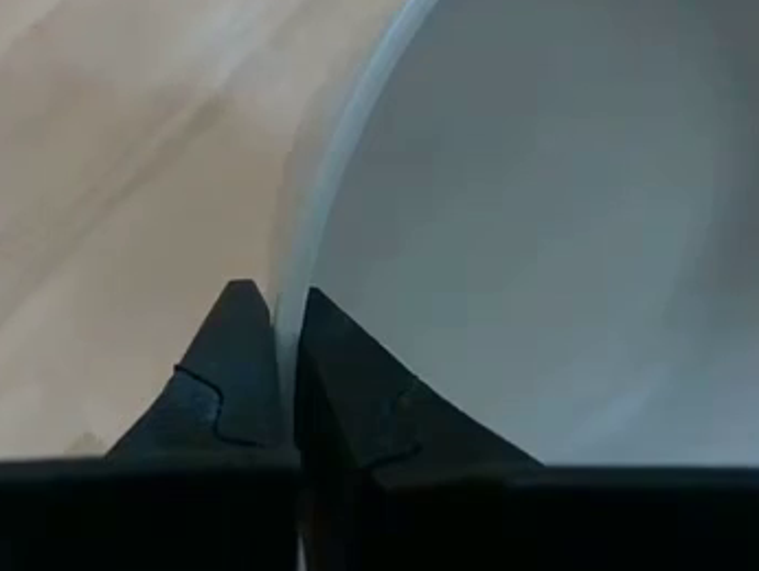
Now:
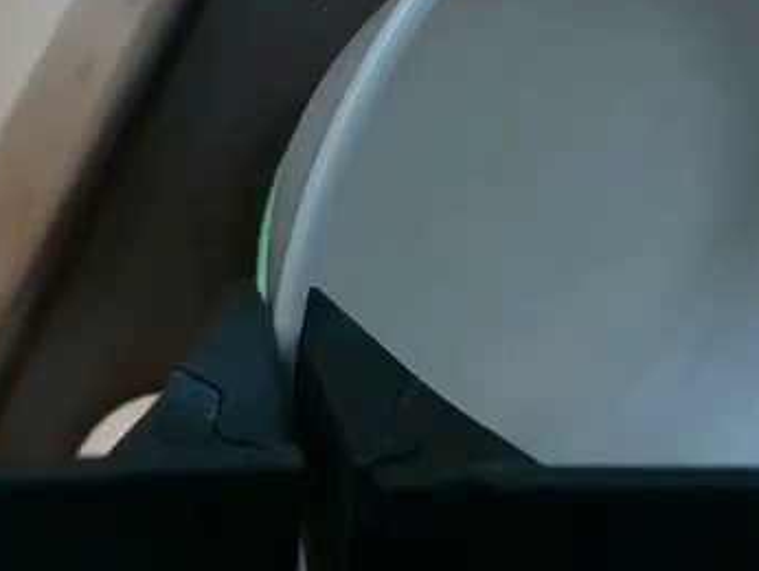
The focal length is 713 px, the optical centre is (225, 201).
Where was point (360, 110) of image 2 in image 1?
moved
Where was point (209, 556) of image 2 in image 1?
on the gripper
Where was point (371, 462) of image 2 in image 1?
on the gripper
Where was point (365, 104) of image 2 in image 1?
moved
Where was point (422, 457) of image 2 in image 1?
on the gripper
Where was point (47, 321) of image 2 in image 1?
hidden
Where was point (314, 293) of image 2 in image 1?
on the gripper
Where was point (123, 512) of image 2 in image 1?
on the gripper
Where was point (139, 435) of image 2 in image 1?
on the gripper
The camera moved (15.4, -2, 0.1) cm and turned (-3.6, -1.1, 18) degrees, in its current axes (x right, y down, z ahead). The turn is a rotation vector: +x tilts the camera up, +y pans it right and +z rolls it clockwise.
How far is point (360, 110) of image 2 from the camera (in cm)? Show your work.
In image 1: it moved, so can't triangulate
Depth by eye ≈ 8.6 cm
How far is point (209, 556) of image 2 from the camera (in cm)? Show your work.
In image 1: it moves with the camera, so can't triangulate
Depth by eye ≈ 3.7 cm
